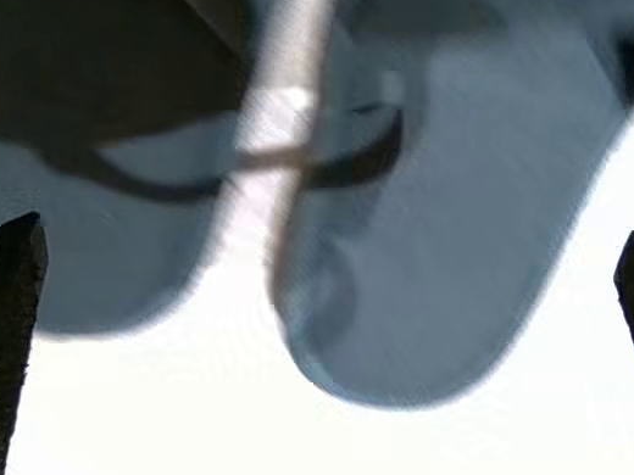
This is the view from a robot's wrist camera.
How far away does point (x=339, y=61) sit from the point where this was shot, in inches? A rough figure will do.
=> around 8 in
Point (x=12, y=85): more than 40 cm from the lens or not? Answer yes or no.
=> no
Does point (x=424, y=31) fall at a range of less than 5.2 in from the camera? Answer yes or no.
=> no
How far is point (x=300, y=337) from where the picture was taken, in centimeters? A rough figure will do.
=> around 23 cm
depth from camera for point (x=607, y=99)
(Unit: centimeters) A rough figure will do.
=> around 20 cm
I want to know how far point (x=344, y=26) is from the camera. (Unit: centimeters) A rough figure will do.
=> around 19 cm
